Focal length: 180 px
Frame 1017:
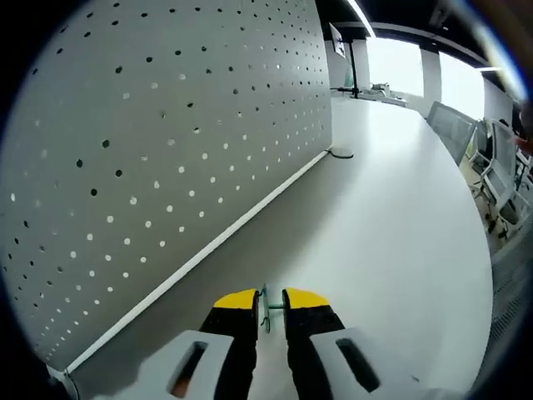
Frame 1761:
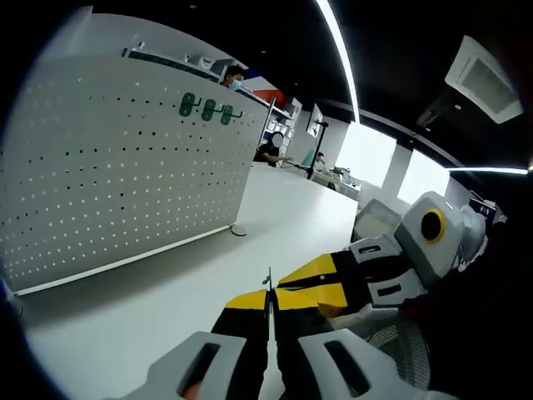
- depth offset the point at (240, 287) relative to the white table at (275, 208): -0.475 m
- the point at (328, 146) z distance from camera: 5.189 m
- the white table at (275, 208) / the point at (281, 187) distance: 0.415 m
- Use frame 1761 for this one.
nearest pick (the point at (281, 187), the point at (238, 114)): the point at (238, 114)
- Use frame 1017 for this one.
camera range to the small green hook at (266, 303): 0.136 m
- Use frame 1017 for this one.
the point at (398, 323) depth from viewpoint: 0.094 m
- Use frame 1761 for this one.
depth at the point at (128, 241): 0.257 m
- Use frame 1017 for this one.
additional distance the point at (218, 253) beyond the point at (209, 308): 0.053 m
